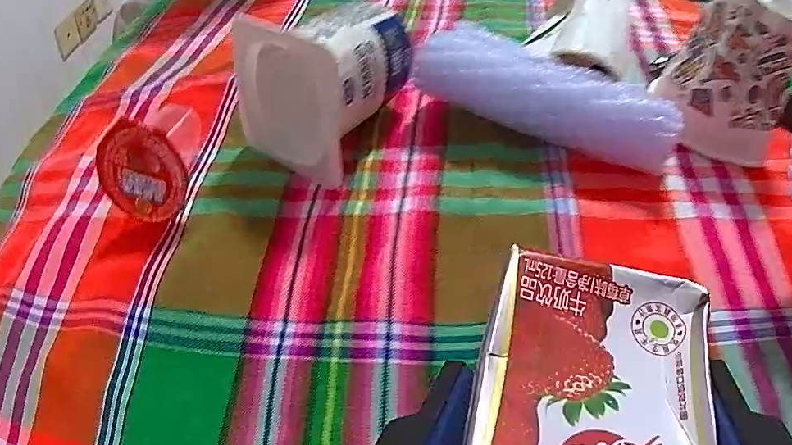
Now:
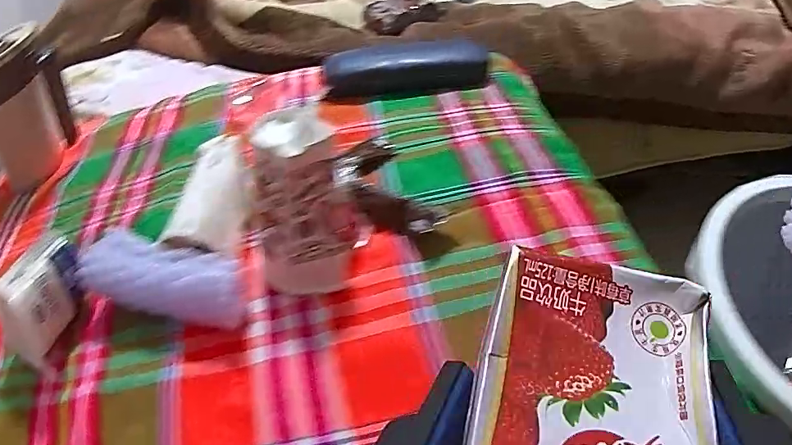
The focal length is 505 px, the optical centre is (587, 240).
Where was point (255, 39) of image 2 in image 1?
out of view
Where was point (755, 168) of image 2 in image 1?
out of view
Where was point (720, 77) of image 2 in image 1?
out of view
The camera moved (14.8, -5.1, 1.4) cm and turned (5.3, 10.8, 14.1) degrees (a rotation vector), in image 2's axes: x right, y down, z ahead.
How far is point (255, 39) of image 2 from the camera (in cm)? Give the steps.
In image 1: out of view, so can't triangulate
Depth by eye ≈ 52.0 cm
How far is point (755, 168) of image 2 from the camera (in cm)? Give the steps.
In image 1: out of view, so can't triangulate
Depth by eye ≈ 118.0 cm
